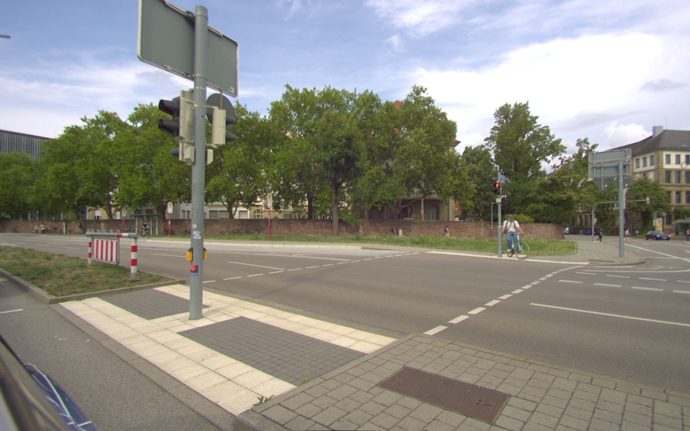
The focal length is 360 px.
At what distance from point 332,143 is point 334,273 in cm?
1672

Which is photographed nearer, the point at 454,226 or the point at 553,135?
the point at 454,226

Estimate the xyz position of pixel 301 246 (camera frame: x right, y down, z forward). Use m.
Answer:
(-2.35, 1.90, 22.02)

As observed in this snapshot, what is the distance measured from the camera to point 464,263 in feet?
40.5

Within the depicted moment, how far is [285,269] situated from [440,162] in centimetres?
3480

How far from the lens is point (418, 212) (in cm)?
5919

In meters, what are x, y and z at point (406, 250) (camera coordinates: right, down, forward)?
(3.29, 1.75, 17.62)

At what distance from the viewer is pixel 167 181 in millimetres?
43892

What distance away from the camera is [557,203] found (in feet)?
175

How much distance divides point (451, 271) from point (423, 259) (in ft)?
10.2

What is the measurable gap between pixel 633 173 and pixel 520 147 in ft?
142

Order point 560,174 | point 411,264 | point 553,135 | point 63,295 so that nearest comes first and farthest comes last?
point 63,295 → point 411,264 → point 560,174 → point 553,135

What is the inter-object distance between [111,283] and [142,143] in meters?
44.2

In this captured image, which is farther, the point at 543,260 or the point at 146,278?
the point at 543,260

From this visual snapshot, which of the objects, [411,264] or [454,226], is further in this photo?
[454,226]

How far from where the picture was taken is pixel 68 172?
156 feet

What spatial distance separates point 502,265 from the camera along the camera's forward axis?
1186cm

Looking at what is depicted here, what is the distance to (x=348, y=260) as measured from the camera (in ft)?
44.4

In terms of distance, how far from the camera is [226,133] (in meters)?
5.58

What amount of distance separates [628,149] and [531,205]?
45.7 m

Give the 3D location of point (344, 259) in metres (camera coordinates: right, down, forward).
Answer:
(0.20, 1.70, 13.93)

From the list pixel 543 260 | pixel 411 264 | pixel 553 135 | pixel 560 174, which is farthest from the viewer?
pixel 553 135

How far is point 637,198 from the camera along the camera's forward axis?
252ft
